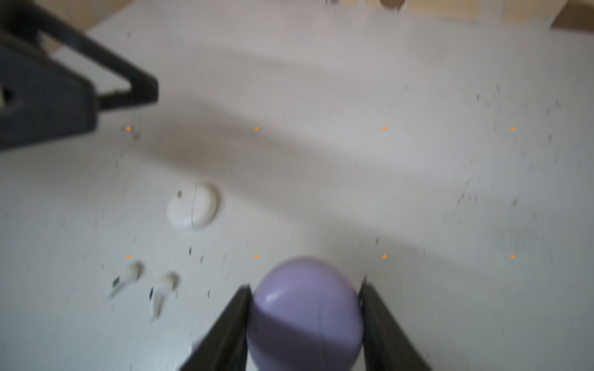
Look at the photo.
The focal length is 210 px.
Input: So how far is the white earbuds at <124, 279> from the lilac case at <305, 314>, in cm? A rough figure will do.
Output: 21 centimeters.
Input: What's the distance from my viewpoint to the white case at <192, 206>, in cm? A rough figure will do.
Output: 21 centimeters.
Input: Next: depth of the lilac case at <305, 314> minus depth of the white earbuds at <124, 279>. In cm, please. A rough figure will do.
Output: -11 centimeters.
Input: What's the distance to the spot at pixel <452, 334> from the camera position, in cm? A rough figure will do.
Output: 17 centimeters.
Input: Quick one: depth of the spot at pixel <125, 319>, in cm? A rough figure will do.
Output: 19 centimeters.
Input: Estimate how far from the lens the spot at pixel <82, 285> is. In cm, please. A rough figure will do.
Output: 20 centimeters.
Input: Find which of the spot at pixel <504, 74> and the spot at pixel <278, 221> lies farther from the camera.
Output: The spot at pixel <504, 74>.
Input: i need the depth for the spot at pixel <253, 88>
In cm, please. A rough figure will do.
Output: 33 centimeters.
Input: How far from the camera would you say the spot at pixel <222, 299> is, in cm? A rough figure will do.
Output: 19 centimeters.
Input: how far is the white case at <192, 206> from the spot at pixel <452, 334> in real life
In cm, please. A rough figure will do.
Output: 26 centimeters.
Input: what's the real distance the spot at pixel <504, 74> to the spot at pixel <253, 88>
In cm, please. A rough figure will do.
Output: 39 centimeters.
